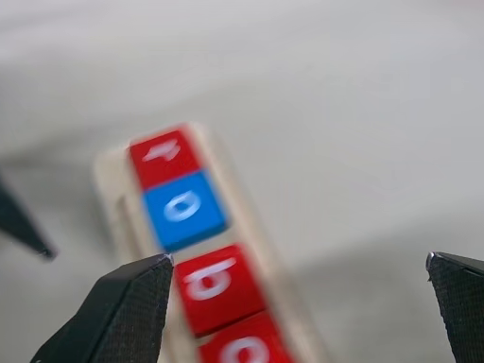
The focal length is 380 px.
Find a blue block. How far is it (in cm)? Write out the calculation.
Pixel: (184, 210)
Edge pixels: (153, 224), (216, 198)
Size in pixels = √((216 - 153)² + (224 - 198)²) = 68 px
Actual size ≈ 3.0 cm
Distance from the camera = focal length × actual size / size in pixels = 380 × 3.0 / 68 = 16.8 cm
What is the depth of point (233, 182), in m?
0.182
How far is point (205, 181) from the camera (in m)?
0.173
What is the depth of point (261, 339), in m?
0.139
